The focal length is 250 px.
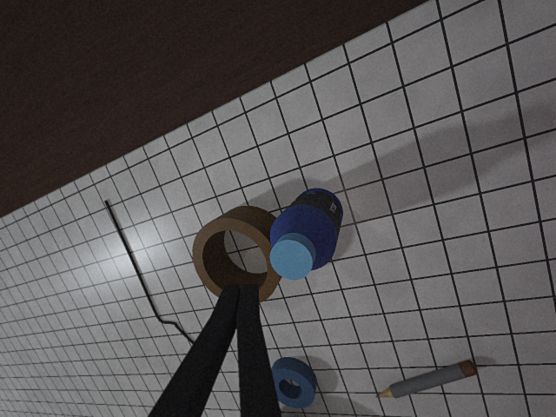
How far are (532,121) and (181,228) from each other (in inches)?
14.62

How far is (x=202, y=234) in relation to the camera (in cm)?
27.1

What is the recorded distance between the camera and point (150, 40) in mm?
999

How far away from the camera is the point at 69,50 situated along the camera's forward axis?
44.38 inches

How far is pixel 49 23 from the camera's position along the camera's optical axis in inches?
44.11

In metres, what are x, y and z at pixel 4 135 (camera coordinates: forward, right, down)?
(1.411, -1.513, -0.406)

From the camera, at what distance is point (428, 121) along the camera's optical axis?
0.731 feet

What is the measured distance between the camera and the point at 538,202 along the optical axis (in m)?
0.215

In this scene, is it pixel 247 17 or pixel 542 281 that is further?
pixel 247 17

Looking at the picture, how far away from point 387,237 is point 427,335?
12.1 cm

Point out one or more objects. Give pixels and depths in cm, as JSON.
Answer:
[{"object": "marker", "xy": [430, 380], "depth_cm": 27.8}, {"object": "bottle", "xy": [306, 234], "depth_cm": 18.2}]

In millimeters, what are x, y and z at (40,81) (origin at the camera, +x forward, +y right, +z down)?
(1227, -1144, -613)

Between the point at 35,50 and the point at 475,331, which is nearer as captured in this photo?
the point at 475,331

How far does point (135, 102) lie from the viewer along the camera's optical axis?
1.098m

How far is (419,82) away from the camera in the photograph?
0.217 meters

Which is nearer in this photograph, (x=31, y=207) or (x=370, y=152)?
(x=370, y=152)

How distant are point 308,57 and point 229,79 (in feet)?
0.983

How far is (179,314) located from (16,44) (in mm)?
1655
